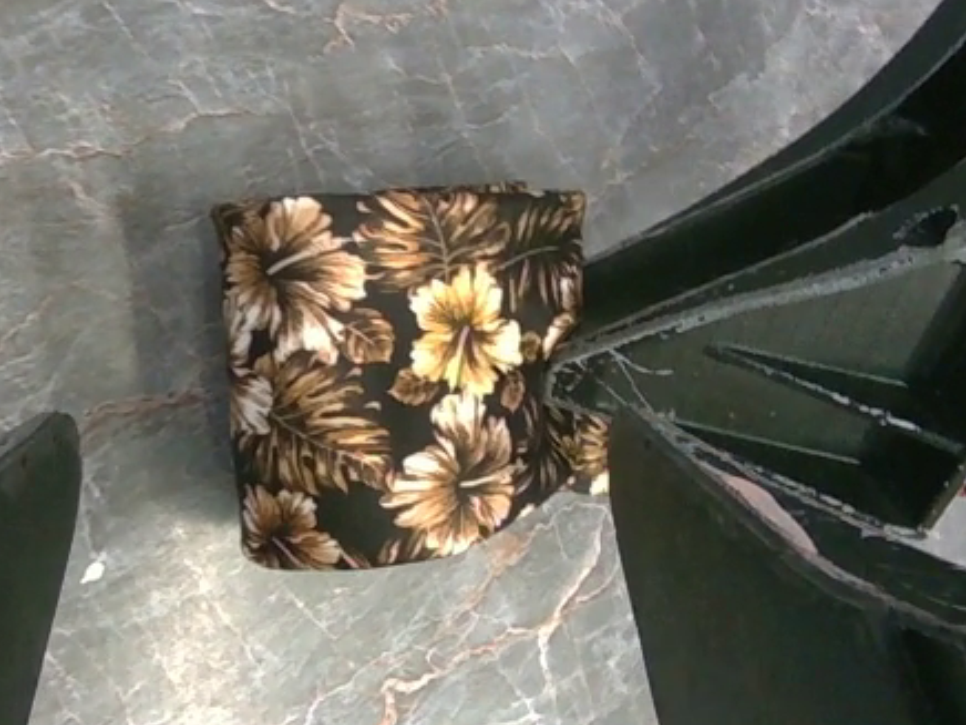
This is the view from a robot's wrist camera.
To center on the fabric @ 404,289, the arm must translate right.
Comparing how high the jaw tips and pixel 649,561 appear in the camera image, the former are higher.
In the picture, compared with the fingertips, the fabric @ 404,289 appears higher.
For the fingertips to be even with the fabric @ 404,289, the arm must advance 0.031 m.
